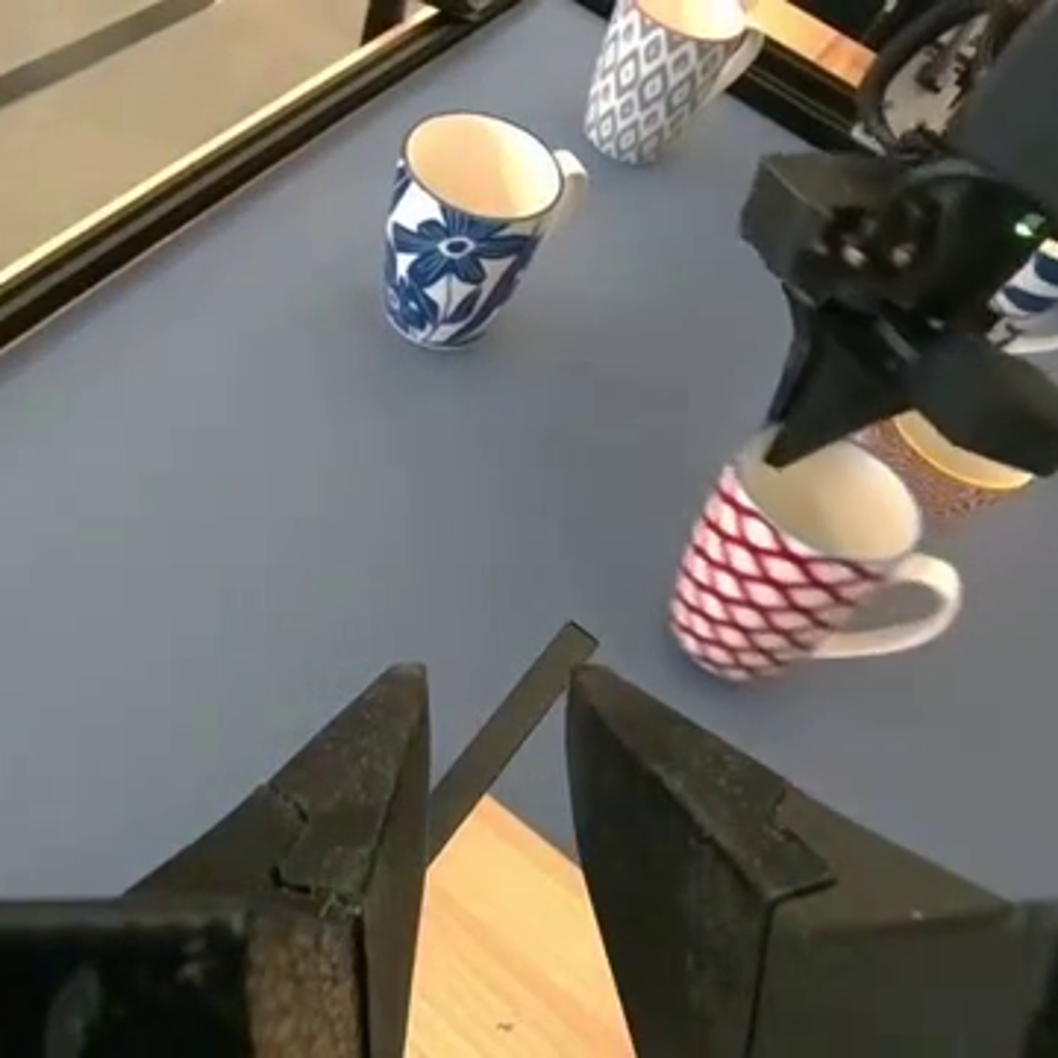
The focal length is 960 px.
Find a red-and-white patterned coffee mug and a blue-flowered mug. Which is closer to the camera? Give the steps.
Red-and-white patterned coffee mug: at (806, 530), depth ~ 42.4 cm
Blue-flowered mug: at (486, 189), depth ~ 50.8 cm
Comparison: 42.4 < 50.8
Closer: red-and-white patterned coffee mug
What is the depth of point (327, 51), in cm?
213.6
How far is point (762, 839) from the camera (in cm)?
6.6
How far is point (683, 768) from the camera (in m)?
0.078
